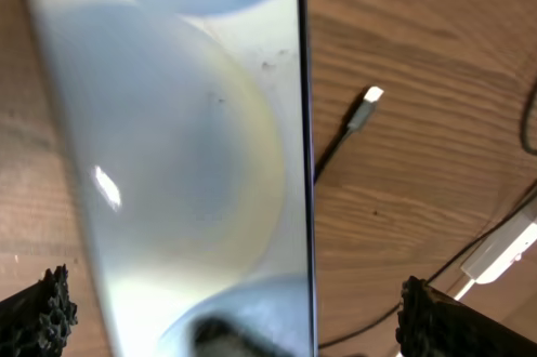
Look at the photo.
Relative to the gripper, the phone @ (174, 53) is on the left.
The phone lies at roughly 15.8 centimetres from the camera.
